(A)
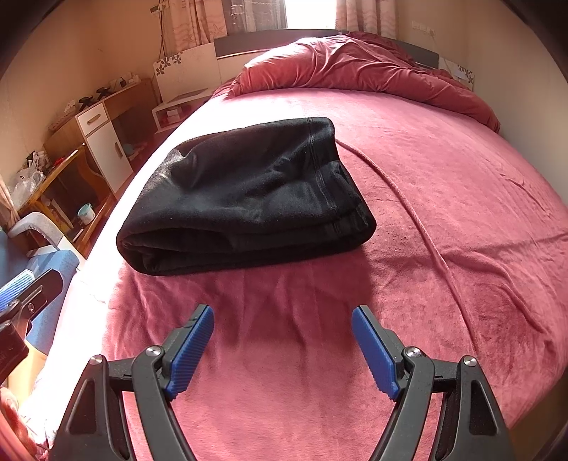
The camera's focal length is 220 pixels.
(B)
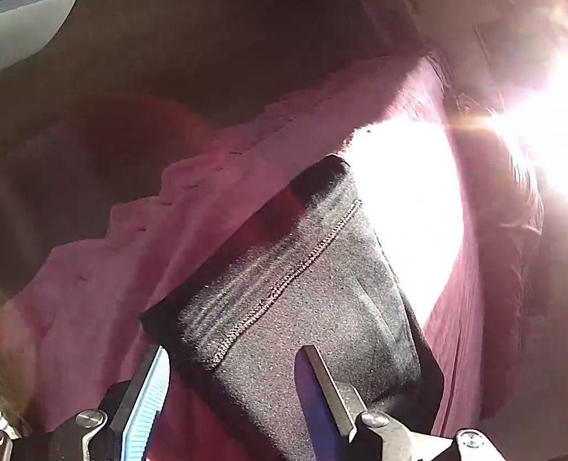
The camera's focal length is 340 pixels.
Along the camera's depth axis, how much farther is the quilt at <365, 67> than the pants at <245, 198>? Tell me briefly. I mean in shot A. 0.512m behind.
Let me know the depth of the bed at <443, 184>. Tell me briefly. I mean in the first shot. 0.314m.
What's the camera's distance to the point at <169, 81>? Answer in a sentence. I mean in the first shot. The depth is 1.268m.
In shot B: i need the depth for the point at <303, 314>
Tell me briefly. About 0.199m.
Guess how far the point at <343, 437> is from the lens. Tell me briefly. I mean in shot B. Looks like 0.076m.
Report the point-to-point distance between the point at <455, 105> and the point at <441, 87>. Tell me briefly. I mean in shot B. Looks like 0.118m.
